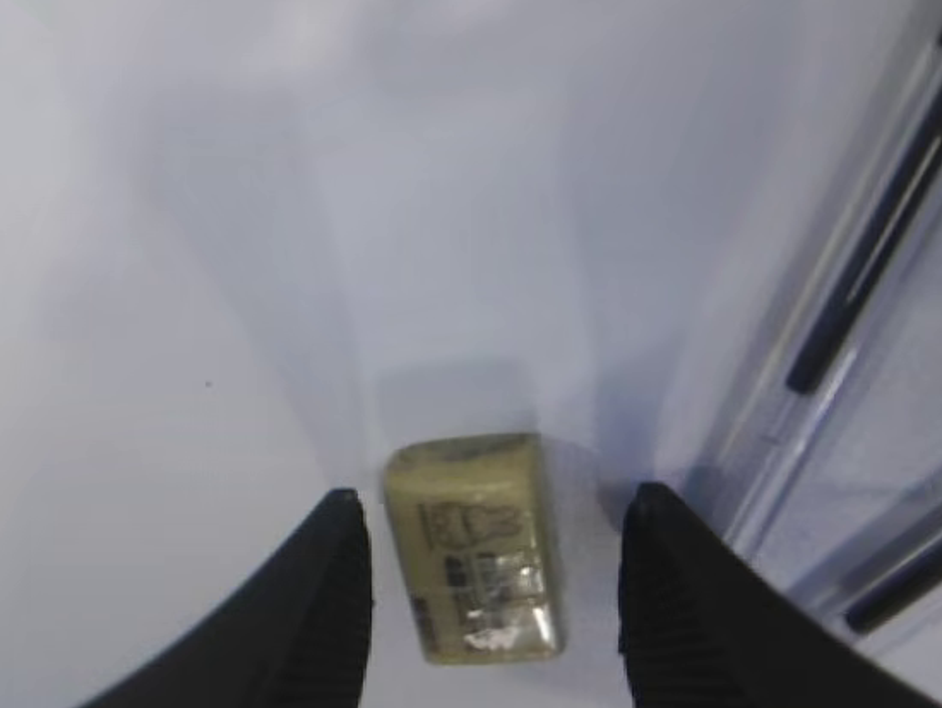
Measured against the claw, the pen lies right.
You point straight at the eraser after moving 0.2 centimetres left and 0.3 centimetres down.
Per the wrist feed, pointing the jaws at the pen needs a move up.
